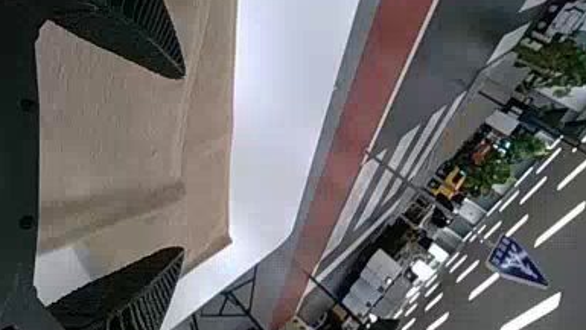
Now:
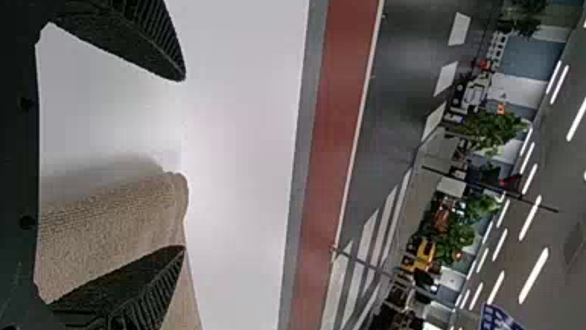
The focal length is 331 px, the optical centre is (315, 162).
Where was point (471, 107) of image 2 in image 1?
[557, 35]
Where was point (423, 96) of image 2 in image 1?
[506, 10]
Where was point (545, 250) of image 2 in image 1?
[582, 204]
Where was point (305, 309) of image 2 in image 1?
[326, 201]
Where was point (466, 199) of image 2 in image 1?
[513, 139]
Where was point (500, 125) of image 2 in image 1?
[584, 63]
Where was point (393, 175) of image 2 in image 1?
[445, 94]
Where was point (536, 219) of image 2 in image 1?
[584, 173]
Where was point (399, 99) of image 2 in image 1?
[478, 5]
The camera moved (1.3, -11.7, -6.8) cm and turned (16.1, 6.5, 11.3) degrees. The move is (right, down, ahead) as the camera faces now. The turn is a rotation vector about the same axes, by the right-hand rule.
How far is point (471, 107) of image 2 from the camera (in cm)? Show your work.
Same point in image 1: (557, 35)
Lens distortion: small
With the camera's turn undone = (557, 35) rotated by (-16.1, -6.5, -11.3) degrees = (472, 103)
Parallax in y = 103 − 107 = -4 px, too small to triangulate
Estimated depth ≈ 881.6 cm
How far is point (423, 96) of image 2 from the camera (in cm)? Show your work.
Same point in image 1: (506, 10)
Lens distortion: small
With the camera's turn undone = (506, 10) rotated by (-16.1, -6.5, -11.3) degrees = (425, 91)
Parallax in y = 91 − 96 = -5 px, too small to triangulate
Estimated depth ≈ 558.5 cm
